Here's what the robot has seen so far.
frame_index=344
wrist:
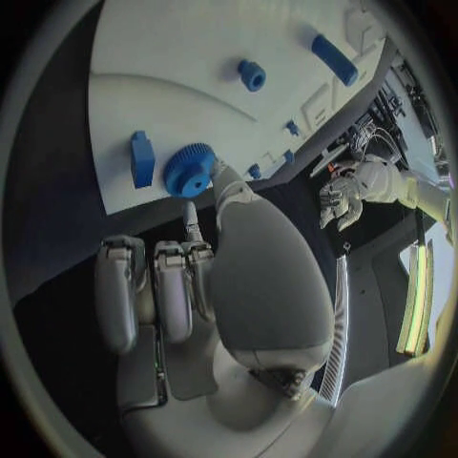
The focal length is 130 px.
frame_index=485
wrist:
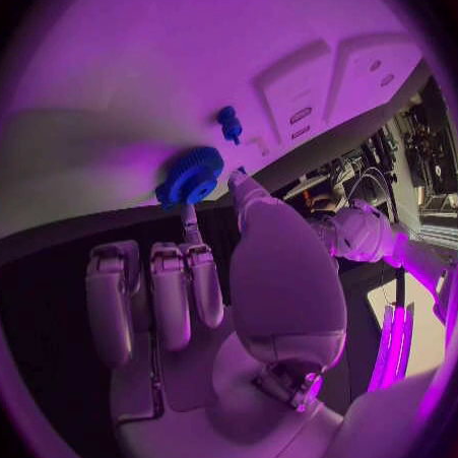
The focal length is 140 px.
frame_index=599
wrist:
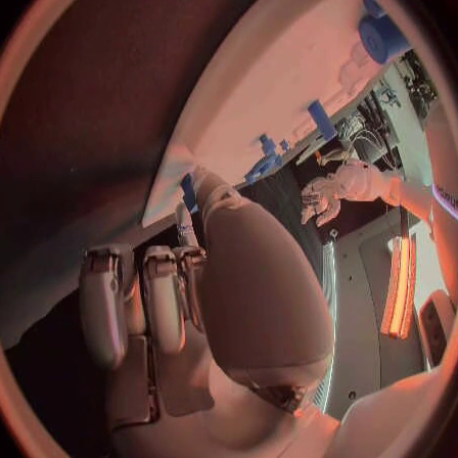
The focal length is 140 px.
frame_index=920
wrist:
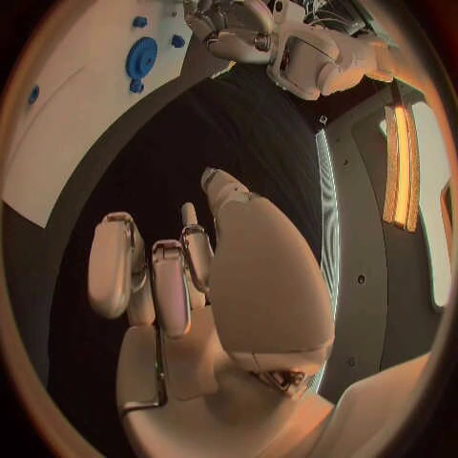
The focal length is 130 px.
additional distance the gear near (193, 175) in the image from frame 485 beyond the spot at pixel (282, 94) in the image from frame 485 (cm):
4.4
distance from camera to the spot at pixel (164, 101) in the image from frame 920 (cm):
27.6
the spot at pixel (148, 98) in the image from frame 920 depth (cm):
20.6
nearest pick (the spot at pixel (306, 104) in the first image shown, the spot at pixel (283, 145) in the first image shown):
spot at pixel (306, 104) in the first image shown
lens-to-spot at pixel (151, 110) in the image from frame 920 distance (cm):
24.7
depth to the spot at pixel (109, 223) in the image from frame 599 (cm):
10.4
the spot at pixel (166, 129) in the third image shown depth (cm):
7.3
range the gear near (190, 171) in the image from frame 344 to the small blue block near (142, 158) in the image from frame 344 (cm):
5.5
